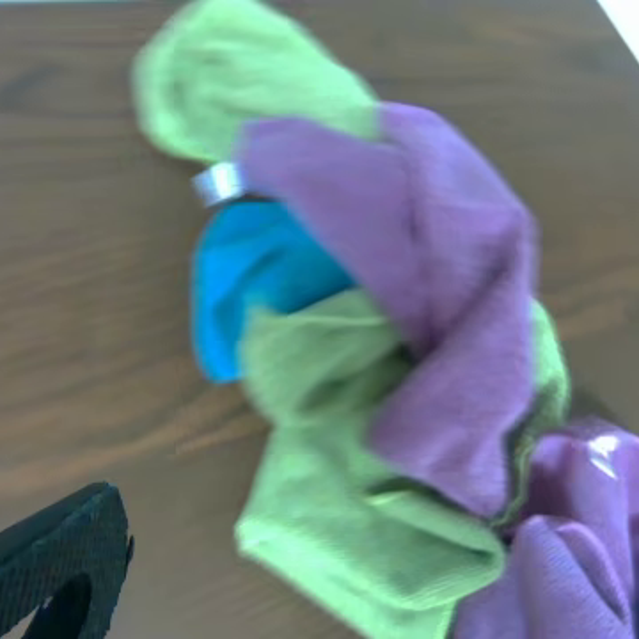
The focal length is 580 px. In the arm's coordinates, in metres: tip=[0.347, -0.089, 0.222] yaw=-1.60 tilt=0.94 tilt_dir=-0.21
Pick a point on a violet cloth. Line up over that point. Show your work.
Violet cloth: at (403, 203)
Where the gripper would land: (289, 593)
Gap right in the picture ≈ 0.038 m
Gap up in the picture ≈ 0.191 m
Picture right, in the arm's axes = (cos(yaw), sin(yaw)) = (cos(-1.60), sin(-1.60)) = (-0.029, -1.000)
Picture up, in the arm's axes = (-sin(yaw), cos(yaw)) = (1.000, -0.029)
Move = gap right × picture right + gap up × picture up = 0.038 × (-0.029, -1.000) + 0.191 × (1.000, -0.029) = (0.190, -0.044) m
New position = tip + move = (0.347, -0.089) + (0.190, -0.044) = (0.537, -0.133) m
Distance to move = √(0.190² + (-0.044)²) = 0.195 m
Lined up before the move (within 0.02 m)? 0.195 ≥ 0.02, so no
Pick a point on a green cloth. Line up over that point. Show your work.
Green cloth: at (352, 531)
Where the gripper would land: (289, 593)
Gap right in the picture ≈ 0.027 m
Gap up in the picture ≈ 0.028 m
Picture right, in the arm's axes = (cos(yaw), sin(yaw)) = (cos(-1.60), sin(-1.60)) = (-0.029, -1.000)
Picture up, in the arm's axes = (-sin(yaw), cos(yaw)) = (1.000, -0.029)
Move = gap right × picture right + gap up × picture up = 0.027 × (-0.029, -1.000) + 0.028 × (1.000, -0.029) = (0.027, -0.028) m
New position = tip + move = (0.347, -0.089) + (0.027, -0.028) = (0.374, -0.117) m
Distance to move = √(0.027² + (-0.028)²) = 0.039 m
Lined up before the move (within 0.02 m)? 0.039 ≥ 0.02, so no
